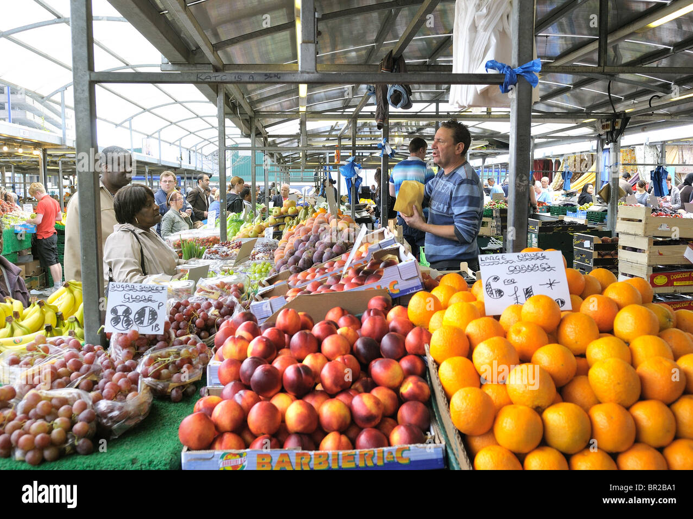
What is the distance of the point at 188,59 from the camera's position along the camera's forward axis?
4.62m

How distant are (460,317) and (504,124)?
10323 mm

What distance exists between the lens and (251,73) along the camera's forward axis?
74.4 inches

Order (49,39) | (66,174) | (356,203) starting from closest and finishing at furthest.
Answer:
(49,39), (356,203), (66,174)

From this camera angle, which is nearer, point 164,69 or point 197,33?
point 197,33

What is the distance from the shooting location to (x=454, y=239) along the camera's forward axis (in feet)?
10.9

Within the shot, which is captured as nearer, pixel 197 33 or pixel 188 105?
pixel 197 33

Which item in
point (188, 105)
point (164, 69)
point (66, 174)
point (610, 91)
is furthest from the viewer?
point (66, 174)

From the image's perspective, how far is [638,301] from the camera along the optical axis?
172 centimetres

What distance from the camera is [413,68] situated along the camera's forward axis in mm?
5297

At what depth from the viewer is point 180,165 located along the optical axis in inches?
839

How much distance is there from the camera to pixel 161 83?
196 cm

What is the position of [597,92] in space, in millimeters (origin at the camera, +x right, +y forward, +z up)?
(4378, 7871, 2905)

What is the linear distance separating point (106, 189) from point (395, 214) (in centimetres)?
538

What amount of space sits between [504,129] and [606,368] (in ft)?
36.3

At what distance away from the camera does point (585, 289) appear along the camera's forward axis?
1.87 m

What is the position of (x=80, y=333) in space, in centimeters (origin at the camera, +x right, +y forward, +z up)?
(-144, 247, -40)

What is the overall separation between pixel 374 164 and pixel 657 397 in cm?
1408

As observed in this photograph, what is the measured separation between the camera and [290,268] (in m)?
3.36

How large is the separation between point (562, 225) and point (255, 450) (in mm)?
8222

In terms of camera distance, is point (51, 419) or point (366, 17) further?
point (366, 17)

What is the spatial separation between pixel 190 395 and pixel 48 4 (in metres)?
8.58

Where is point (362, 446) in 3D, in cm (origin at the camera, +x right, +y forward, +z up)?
(4, 125, -52)
